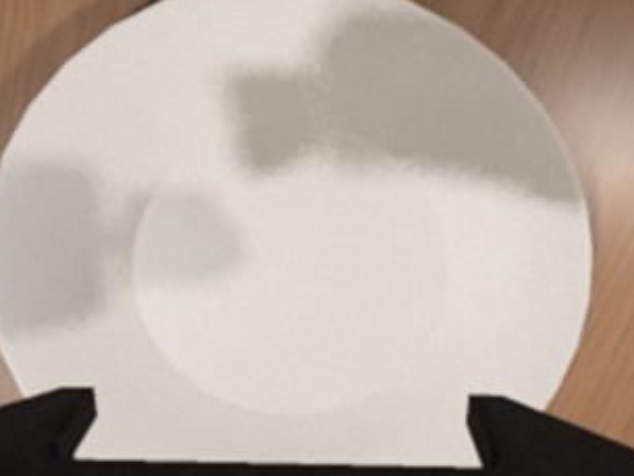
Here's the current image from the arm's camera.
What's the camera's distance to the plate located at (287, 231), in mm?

roughly 226 mm

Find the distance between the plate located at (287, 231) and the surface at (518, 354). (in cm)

roughly 10.8 cm

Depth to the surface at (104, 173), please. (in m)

roughly 0.209 m

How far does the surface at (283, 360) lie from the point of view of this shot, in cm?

roughly 24.6 cm

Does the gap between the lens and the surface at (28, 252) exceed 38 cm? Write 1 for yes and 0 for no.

0

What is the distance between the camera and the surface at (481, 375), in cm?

roughly 23.9 cm

